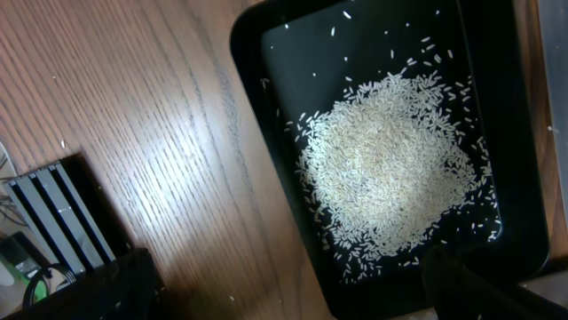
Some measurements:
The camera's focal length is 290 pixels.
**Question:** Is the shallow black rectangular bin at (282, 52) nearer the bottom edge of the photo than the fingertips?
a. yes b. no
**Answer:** b

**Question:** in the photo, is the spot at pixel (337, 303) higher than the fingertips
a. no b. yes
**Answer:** a

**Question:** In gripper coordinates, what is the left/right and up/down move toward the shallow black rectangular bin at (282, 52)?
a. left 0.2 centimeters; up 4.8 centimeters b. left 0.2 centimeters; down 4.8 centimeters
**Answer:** a

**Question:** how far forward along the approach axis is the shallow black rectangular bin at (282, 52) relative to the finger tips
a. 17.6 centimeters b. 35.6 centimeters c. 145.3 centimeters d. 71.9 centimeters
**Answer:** a

